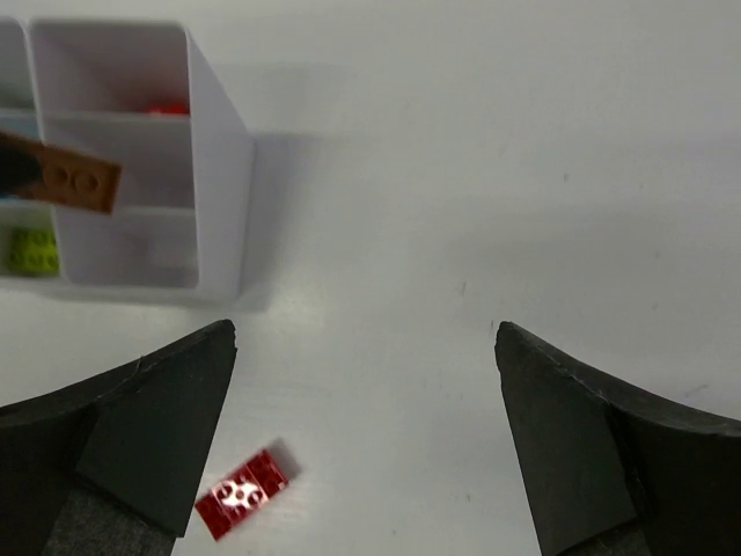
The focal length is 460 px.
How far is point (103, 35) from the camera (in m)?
0.266
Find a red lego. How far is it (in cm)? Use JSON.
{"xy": [246, 491], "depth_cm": 31.7}
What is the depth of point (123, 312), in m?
0.364
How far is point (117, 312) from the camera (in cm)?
36.5
